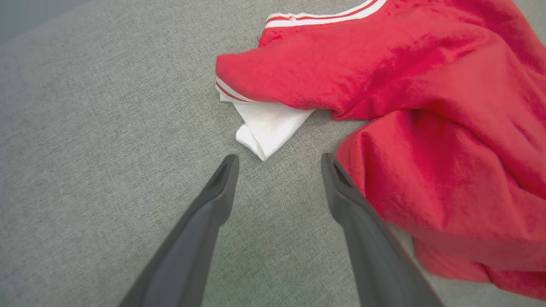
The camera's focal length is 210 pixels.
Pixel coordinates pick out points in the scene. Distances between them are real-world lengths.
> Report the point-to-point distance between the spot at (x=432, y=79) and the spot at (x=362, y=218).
My estimate is 0.106 m.
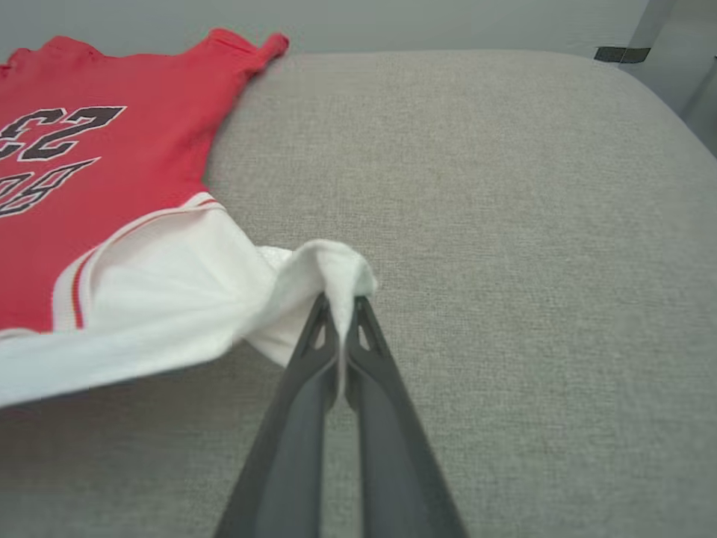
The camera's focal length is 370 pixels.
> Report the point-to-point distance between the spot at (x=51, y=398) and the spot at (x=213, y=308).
My estimate is 0.084 m.
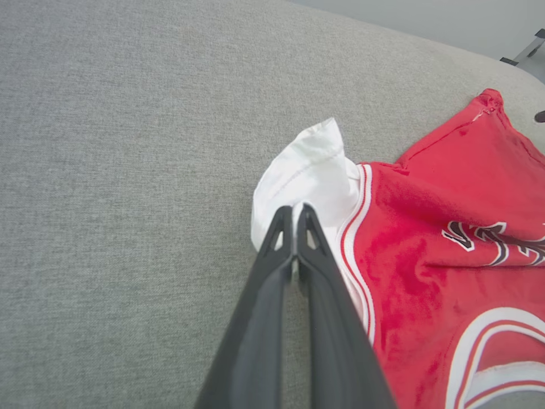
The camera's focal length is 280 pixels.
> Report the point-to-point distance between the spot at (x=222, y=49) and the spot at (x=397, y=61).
My estimate is 0.218 m.
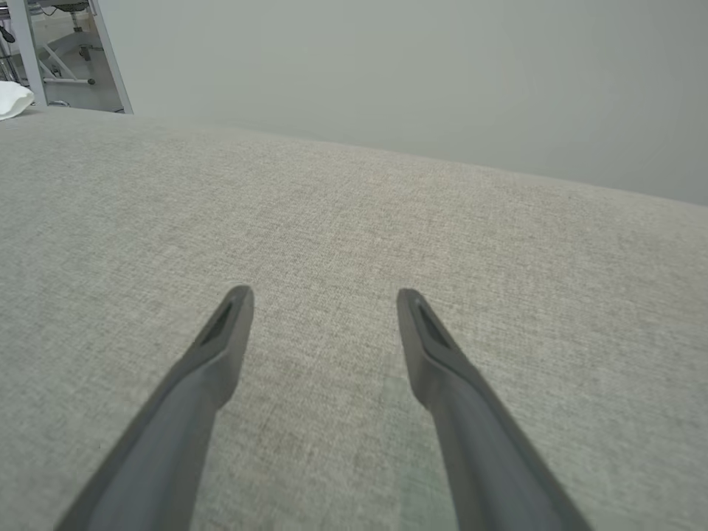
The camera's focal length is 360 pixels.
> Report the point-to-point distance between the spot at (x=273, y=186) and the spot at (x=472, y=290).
My estimate is 0.128 m.
